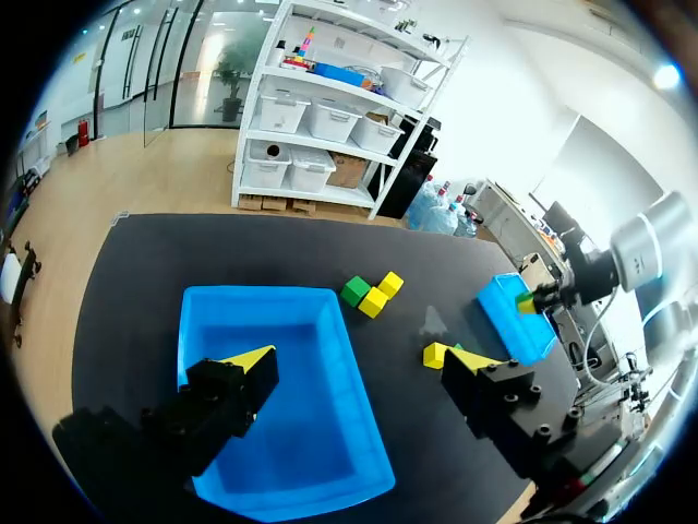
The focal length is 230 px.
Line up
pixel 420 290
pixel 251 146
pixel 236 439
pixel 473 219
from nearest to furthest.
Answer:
1. pixel 236 439
2. pixel 420 290
3. pixel 251 146
4. pixel 473 219

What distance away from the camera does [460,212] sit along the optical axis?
6.048 ft

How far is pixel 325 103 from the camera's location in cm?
122.9

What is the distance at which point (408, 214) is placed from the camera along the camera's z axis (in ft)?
6.90

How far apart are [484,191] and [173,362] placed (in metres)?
3.76

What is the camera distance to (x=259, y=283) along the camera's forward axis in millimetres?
307

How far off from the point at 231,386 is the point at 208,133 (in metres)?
2.99

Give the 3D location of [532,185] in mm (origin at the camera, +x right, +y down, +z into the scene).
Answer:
(2860, -1345, 2820)

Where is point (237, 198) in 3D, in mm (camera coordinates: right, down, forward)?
(-831, -464, 1355)

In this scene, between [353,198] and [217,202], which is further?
[353,198]

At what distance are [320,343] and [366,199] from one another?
166.2 cm

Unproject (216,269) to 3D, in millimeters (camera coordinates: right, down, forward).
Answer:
(-209, 4, 289)

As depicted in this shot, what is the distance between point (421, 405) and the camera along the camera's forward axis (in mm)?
275

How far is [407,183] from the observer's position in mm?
1819

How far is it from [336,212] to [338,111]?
806 mm

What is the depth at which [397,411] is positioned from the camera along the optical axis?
0.26 meters

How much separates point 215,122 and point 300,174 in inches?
75.33

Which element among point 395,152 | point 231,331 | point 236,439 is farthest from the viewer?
point 395,152

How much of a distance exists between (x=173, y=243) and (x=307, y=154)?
4.574 ft

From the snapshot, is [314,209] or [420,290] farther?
[314,209]

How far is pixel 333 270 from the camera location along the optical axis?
0.38 meters

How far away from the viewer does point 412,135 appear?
139.3 centimetres

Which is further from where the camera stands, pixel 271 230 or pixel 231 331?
pixel 271 230
